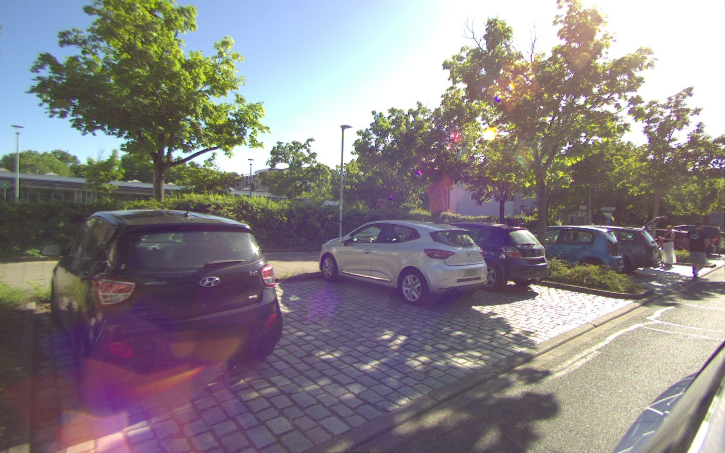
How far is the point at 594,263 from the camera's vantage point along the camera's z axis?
9.53m

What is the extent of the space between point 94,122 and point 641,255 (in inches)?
667

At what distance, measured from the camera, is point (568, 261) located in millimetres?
10092

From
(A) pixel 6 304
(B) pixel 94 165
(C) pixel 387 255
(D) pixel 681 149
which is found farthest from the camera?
(B) pixel 94 165

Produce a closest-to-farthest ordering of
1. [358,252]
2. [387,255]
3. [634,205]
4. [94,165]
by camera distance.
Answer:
[387,255] → [358,252] → [94,165] → [634,205]

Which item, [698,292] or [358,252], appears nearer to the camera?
[358,252]

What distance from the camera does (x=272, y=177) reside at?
32.4 m

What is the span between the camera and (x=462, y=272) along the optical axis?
6.59 metres

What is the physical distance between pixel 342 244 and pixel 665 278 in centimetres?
1017

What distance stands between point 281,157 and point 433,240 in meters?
29.1

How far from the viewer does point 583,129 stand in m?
10.4

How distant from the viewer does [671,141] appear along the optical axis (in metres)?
17.1

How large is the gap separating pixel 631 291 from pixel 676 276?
17.4ft

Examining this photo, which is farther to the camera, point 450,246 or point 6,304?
point 450,246

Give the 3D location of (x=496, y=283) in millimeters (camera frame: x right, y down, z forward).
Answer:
(2993, 1278, 8078)

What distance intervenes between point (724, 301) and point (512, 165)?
17.5 feet

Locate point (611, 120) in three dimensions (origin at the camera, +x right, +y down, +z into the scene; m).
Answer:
(5.72, -2.21, 8.44)

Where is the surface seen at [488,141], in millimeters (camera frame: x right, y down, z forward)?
(4418, -2606, 12619)

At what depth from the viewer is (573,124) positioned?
355 inches

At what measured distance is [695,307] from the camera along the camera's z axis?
7.37 meters

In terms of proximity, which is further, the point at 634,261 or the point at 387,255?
the point at 634,261

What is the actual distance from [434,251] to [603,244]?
272 inches

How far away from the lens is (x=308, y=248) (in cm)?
1362
